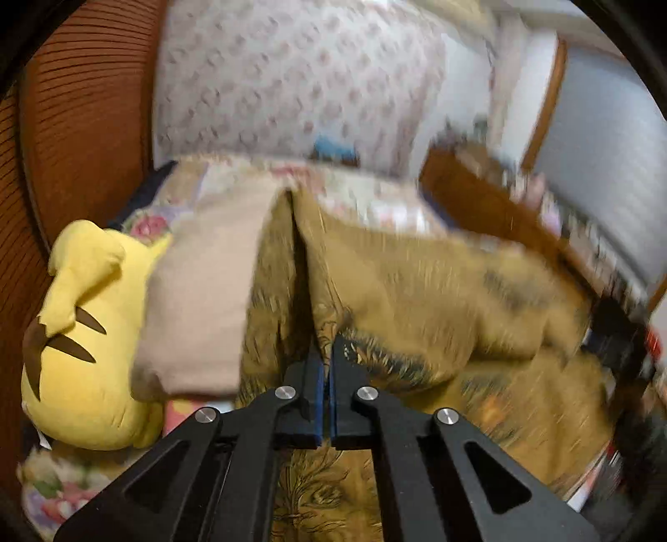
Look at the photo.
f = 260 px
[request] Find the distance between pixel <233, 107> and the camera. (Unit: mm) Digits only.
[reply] 1454
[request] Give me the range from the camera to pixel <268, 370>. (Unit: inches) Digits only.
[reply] 6.0
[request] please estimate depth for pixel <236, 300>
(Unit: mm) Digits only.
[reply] 178
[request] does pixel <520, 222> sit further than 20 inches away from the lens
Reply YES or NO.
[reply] YES
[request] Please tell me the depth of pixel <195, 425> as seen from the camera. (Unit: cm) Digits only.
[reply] 6.1
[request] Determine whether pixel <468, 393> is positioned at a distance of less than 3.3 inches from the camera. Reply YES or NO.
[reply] NO
